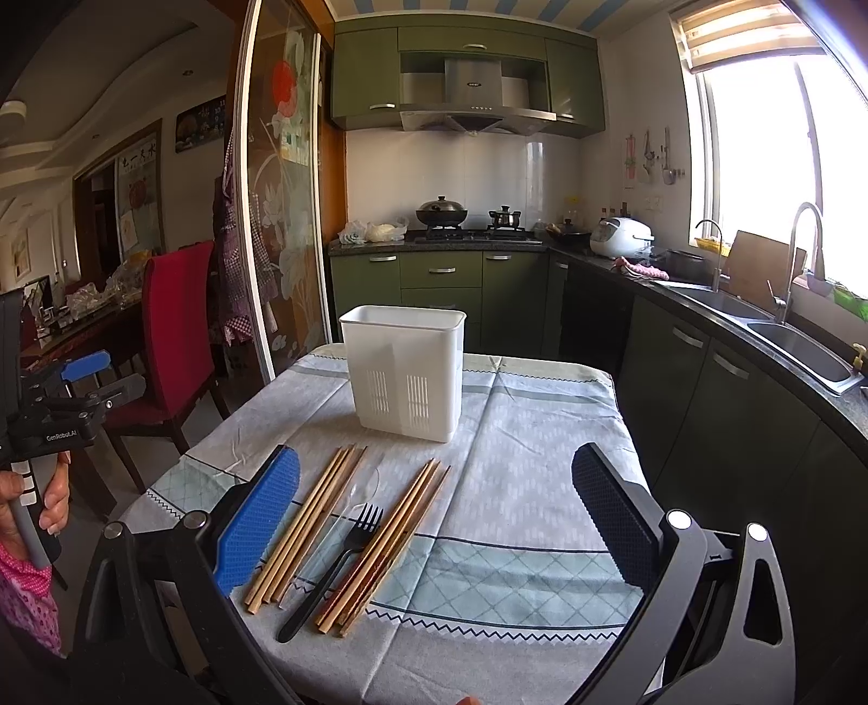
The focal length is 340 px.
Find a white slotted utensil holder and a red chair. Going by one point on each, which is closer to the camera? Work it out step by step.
White slotted utensil holder: at (404, 371), depth ≈ 38.7 cm
Red chair: at (173, 336), depth ≈ 92.6 cm
Compare the depths: 38.7 < 92.6
Answer: white slotted utensil holder
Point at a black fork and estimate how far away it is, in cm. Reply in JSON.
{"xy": [336, 566], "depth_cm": 25.5}
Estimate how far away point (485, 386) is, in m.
0.545
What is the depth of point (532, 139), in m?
1.981
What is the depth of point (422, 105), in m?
1.525
